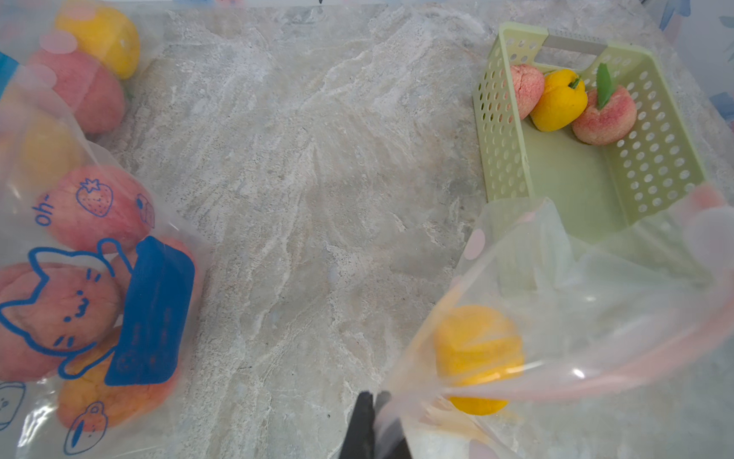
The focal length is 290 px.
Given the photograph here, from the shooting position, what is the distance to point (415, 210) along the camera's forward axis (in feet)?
1.063

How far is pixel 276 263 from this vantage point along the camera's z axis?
0.926ft

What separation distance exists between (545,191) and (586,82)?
6.34 inches

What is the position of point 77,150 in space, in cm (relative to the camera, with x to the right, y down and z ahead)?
(-18.3, -4.6, 18.9)

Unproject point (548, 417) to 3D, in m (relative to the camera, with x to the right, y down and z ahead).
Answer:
(0.176, 0.171, 0.266)

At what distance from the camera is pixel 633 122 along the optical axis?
1.150 ft

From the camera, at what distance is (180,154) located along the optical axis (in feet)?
1.011

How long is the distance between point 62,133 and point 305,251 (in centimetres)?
18.1

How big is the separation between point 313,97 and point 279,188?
0.401ft

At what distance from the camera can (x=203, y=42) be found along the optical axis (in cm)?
36.4

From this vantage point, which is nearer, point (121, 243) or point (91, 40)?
point (121, 243)

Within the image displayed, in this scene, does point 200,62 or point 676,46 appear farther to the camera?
point 676,46

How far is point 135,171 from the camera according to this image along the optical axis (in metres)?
0.295

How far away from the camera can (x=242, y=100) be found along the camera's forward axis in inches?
13.47

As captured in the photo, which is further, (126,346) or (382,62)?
(382,62)

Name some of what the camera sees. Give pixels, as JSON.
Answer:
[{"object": "pink zip strip", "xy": [680, 357]}, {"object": "peach", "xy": [477, 353]}, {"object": "white slider", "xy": [726, 242]}, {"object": "zip-top bag", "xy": [570, 316]}]

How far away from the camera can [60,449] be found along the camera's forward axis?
16.3 centimetres

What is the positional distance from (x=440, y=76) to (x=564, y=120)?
170 mm
